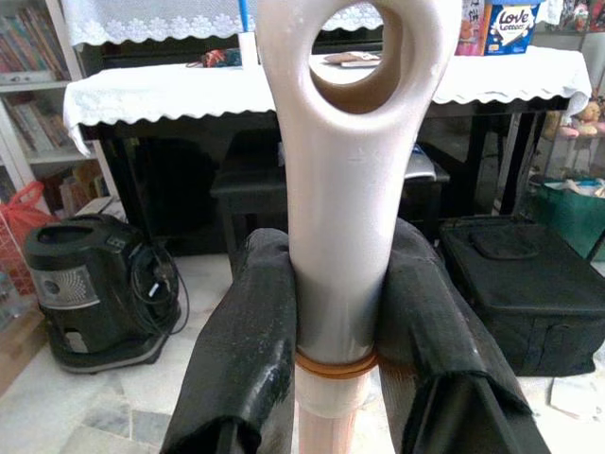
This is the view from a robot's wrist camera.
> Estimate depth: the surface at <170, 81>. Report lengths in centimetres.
99.2
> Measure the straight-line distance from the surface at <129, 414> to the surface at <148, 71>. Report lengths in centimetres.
91.2
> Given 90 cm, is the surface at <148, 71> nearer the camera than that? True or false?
False
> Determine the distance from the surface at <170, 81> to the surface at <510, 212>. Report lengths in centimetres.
112.8
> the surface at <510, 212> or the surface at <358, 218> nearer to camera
surface at <358, 218>
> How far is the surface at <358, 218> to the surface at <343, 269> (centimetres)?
1.1
